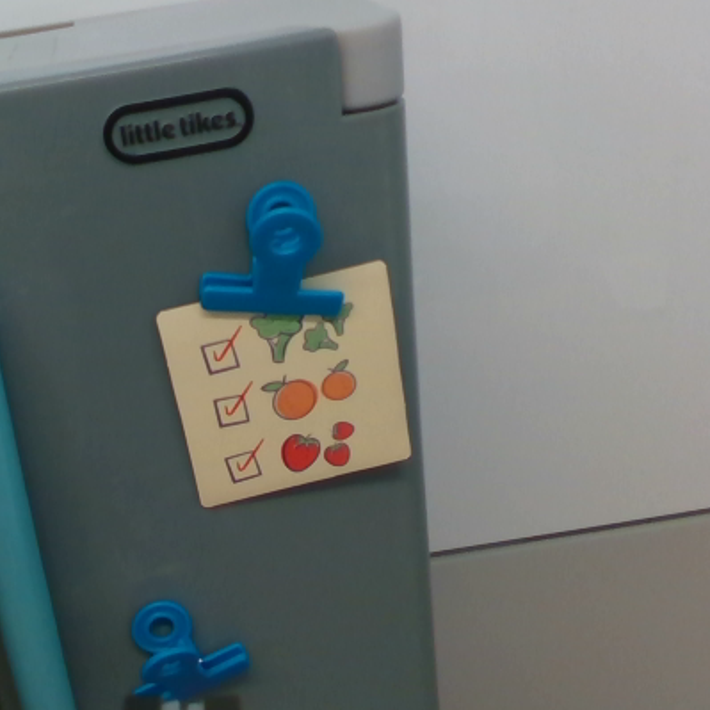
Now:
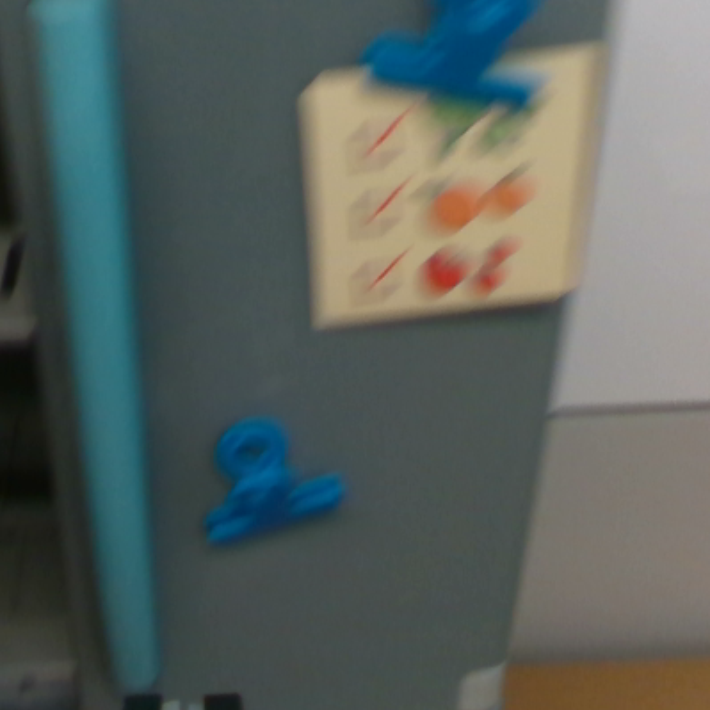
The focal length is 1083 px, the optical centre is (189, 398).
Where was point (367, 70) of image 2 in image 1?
[198, 304]
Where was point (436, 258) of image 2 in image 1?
[290, 442]
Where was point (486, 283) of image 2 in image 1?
[337, 457]
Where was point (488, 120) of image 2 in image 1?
[307, 329]
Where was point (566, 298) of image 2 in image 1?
[410, 461]
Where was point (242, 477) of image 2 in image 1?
[156, 652]
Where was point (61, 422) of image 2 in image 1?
out of view
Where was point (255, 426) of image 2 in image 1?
[161, 604]
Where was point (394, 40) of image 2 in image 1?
[217, 276]
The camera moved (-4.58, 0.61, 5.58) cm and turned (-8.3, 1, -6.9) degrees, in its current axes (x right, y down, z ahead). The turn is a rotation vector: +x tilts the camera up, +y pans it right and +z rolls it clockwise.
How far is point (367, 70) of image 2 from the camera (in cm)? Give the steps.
In image 1: (198, 304)
Lens distortion: small
Corrected for the turn = (198, 304) rotated by (8.3, -1, 6.9) degrees = (200, 144)
Parallax in x = 200 - 367 = -167 px
Pixels from centre = 200 - 189 = 11 px
Depth = (focal length * move right - pixels from centre * move ahead) / parallax = (1083 * (-4.58) - 11 * 5.58) / (-167) = (-4960.14 - 61.38) / (-167) = -5021.52 / (-167) = 30.1 cm
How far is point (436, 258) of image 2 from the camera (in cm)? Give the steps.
In image 1: (290, 442)
Lens distortion: small
Corrected for the turn = (290, 442) rotated by (8.3, -1, 6.9) degrees = (275, 296)
Parallax in x = 275 - 436 = -161 px
Pixels from centre = 275 - 189 = 86 px
Depth = (focal length * move right - pixels from centre * move ahead) / parallax = (1083 * (-4.58) - 86 * 5.58) / (-161) = (-4960.14 - 479.88) / (-161) = -5440.02 / (-161) = 33.8 cm
